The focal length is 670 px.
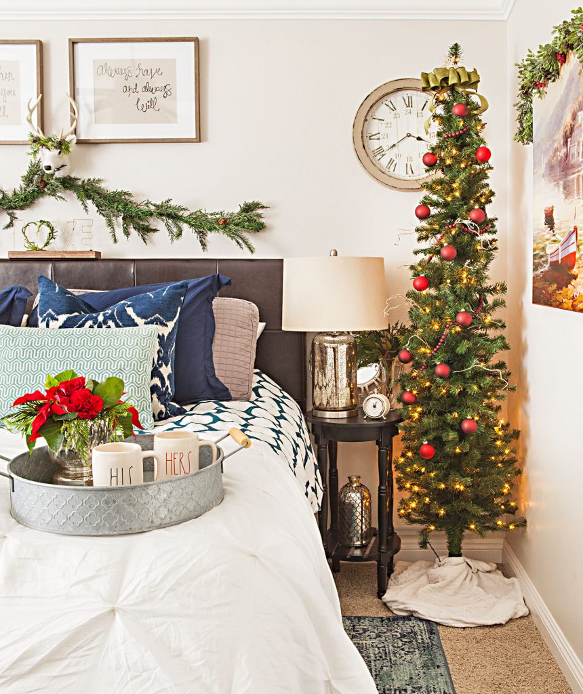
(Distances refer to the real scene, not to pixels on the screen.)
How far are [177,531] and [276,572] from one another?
0.62 ft

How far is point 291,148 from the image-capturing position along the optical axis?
2.98 meters

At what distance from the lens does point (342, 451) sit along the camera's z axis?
309cm

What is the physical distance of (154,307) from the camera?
226cm

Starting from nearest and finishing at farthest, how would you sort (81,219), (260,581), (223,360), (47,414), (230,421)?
(260,581) < (47,414) < (230,421) < (223,360) < (81,219)

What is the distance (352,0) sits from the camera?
291 centimetres

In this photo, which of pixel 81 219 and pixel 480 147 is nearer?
pixel 480 147

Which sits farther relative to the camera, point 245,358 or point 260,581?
point 245,358

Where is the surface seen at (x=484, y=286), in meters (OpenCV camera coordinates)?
(0.81, -0.26, 2.82)

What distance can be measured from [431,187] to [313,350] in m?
0.79

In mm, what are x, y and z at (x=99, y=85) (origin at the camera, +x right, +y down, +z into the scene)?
(-847, -1159, 2953)

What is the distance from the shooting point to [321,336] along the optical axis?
8.91ft

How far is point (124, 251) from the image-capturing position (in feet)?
9.93

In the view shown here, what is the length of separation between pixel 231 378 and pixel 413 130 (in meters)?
1.42

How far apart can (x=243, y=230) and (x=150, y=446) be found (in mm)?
1621

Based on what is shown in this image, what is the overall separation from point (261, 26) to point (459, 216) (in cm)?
126

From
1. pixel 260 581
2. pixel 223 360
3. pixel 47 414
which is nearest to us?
pixel 260 581

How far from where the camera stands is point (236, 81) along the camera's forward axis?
2963mm

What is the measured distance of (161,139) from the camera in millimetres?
2971

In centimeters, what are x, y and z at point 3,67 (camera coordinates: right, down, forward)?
(-127, -123, 294)

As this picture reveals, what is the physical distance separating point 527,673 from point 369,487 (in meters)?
1.12

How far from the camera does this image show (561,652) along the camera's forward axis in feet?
7.07

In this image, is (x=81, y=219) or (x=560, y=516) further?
(x=81, y=219)
